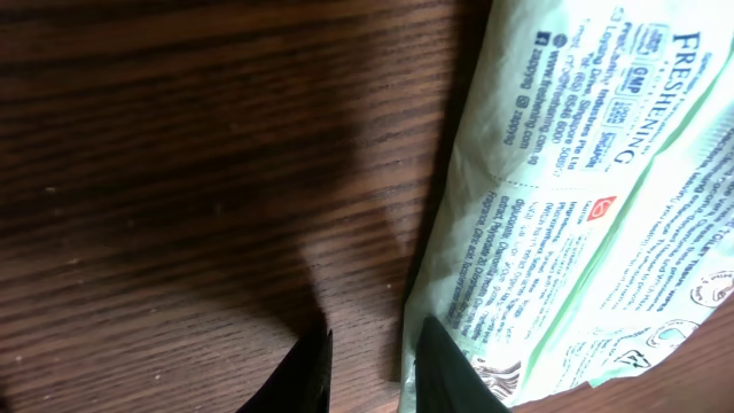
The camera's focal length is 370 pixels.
**Across and up/down, how far is the green wipes pack from where the TCP is pointing? Measure in centimetres.**
Go 5.3 cm right and 1.6 cm up.

**How far past the fingertips, in the pointing direction, is the green wipes pack? Measure in centimetres.**
Around 0.6 cm to go.

